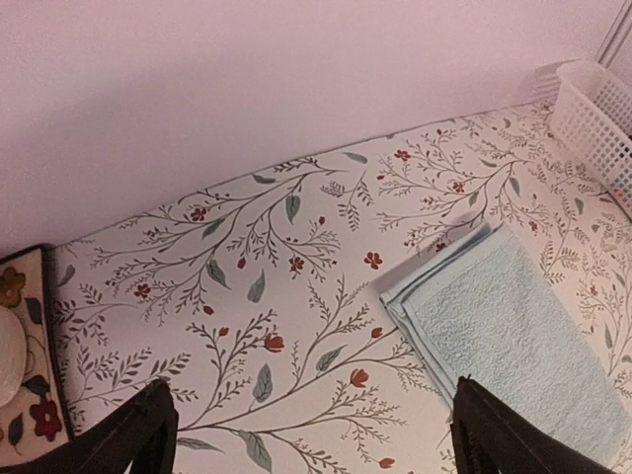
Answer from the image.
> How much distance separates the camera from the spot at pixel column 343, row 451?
21.9 cm or so.
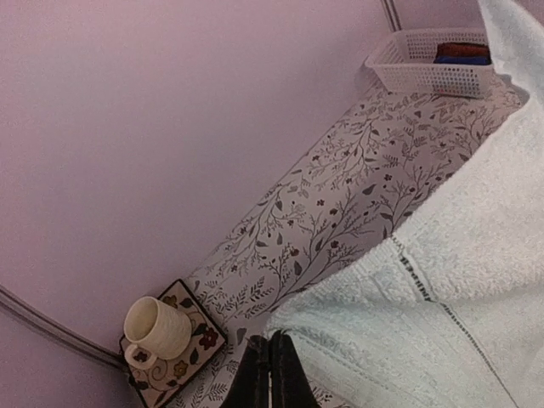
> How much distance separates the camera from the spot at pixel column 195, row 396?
39.3 cm or so.
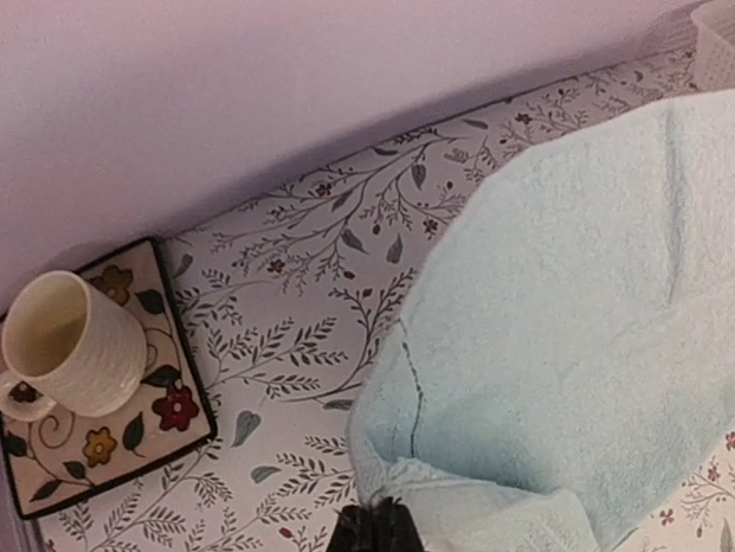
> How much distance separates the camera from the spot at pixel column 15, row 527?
30.4 cm or so.
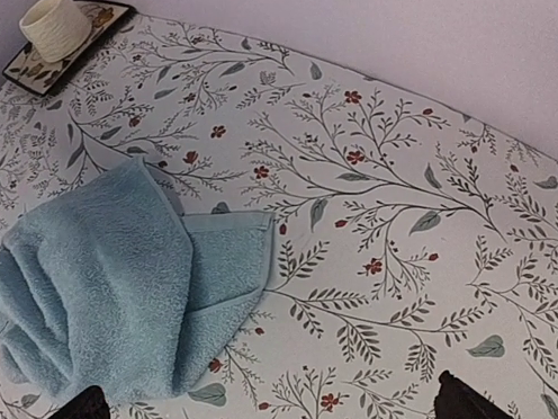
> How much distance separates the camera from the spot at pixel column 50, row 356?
29.1 cm or so.
